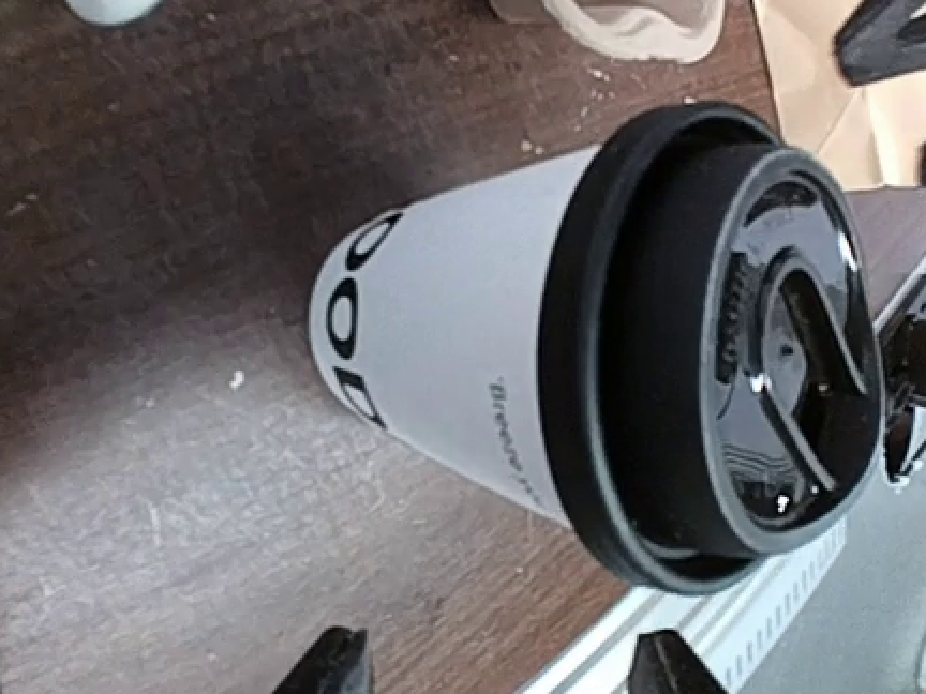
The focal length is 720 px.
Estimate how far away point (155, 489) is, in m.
0.160
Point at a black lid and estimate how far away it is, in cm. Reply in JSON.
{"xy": [712, 393], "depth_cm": 9.4}
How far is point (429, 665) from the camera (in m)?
0.215
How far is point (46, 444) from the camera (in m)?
0.143
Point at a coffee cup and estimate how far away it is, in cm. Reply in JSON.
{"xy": [620, 333], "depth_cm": 9.9}
